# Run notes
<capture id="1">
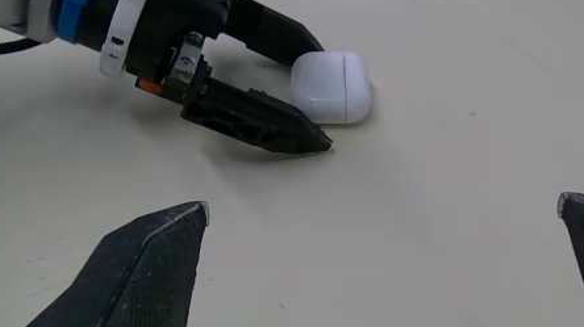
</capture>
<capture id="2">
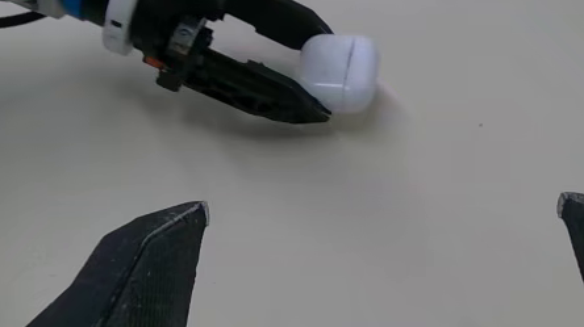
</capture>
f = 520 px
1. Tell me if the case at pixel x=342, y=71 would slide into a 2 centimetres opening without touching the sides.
no
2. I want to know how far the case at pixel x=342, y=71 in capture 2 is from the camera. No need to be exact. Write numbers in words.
twenty-seven centimetres
